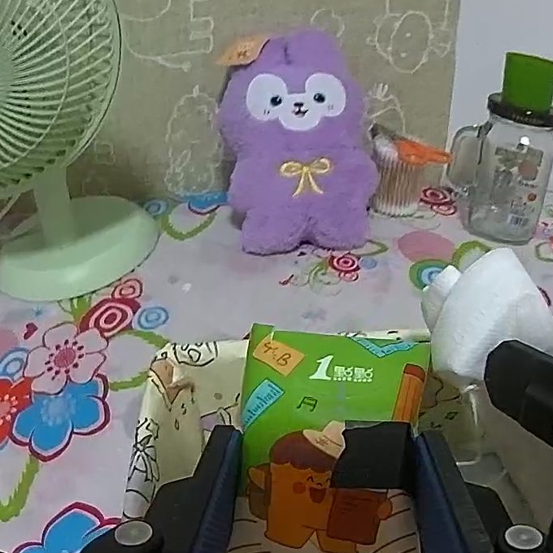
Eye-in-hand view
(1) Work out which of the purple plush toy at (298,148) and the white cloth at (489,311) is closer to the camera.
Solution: The white cloth
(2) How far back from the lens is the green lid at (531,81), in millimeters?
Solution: 389 mm
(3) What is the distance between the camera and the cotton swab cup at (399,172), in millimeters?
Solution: 488 mm
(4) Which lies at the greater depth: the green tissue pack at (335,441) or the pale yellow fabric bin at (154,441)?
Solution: The pale yellow fabric bin
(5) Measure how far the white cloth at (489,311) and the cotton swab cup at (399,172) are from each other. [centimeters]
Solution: 38.8 cm
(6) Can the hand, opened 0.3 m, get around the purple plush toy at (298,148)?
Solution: Yes
